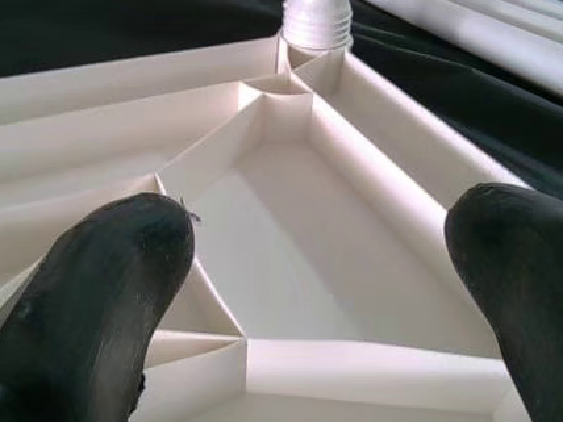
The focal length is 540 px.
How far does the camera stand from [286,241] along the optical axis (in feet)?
0.93

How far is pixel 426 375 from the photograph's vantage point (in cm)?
20.5

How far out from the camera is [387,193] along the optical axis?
29.5 cm

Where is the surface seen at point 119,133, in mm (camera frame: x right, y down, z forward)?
(-100, -48, 325)

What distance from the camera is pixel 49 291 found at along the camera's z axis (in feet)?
0.21

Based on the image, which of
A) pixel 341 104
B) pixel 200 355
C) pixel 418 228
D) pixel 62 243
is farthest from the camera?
pixel 341 104

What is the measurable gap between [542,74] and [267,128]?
222mm

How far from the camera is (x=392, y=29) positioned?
498 mm

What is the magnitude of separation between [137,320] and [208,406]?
14.3 centimetres

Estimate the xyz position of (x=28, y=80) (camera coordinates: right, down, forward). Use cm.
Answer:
(-16.2, -8.3, 33.5)

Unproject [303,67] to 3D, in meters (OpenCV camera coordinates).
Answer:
(0.015, -0.101, 0.371)

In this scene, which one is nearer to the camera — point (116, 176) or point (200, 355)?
point (200, 355)

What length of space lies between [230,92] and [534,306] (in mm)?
290

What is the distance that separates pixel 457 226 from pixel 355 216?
8.16 inches

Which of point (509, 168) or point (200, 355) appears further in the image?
point (509, 168)

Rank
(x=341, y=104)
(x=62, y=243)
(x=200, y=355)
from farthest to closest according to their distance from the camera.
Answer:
(x=341, y=104)
(x=200, y=355)
(x=62, y=243)

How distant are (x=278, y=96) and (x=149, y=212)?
257 millimetres

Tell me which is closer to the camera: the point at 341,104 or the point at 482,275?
the point at 482,275

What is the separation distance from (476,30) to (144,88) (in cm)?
28.1

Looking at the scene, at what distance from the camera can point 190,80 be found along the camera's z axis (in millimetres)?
374

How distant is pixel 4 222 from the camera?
251 mm

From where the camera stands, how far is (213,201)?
0.30m

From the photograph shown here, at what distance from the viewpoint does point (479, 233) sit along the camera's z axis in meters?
0.09
